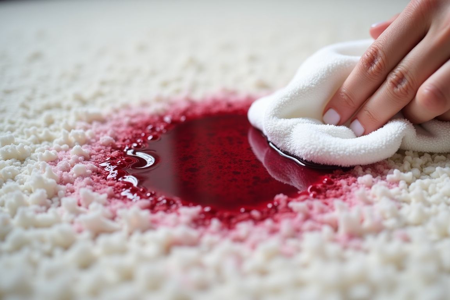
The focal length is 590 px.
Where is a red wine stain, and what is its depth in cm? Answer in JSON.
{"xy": [209, 166], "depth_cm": 44.0}
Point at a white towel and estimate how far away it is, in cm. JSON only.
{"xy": [340, 141], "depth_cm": 41.8}
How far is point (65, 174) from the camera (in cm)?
41.1
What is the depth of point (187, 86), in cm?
57.1
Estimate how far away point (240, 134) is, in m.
0.486
